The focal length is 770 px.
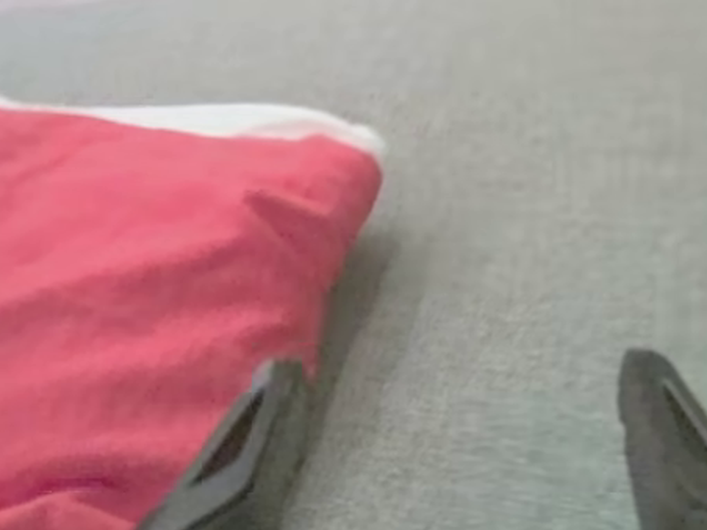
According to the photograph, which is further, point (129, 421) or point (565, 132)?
point (565, 132)

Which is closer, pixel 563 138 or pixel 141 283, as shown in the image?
pixel 141 283

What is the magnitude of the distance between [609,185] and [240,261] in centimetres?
10.3

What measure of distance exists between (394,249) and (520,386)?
0.061 metres

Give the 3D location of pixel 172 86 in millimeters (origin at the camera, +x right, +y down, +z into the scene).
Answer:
(-74, -73, 338)

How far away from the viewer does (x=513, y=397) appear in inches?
6.75

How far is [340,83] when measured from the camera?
296mm

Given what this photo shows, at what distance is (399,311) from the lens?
7.91 inches

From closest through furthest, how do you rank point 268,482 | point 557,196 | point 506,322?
point 268,482, point 506,322, point 557,196

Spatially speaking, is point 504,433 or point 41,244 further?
point 41,244

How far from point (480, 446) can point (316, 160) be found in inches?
3.22

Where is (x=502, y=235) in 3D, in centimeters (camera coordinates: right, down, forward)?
(4.1, -0.8, 20.8)

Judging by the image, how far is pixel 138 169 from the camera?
0.678ft

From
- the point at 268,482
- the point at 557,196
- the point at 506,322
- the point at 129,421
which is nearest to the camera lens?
the point at 268,482

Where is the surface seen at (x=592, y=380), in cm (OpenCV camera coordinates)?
(5.4, 2.6, 16.7)

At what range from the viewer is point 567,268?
7.58 inches

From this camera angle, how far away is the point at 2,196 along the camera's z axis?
0.725 feet

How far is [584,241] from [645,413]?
0.111m

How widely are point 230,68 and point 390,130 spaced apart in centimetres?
10.4

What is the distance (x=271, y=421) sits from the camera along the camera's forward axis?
9.7cm

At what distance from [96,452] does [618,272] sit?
0.125 metres

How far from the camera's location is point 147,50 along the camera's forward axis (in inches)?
14.99

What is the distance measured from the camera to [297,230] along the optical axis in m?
0.184
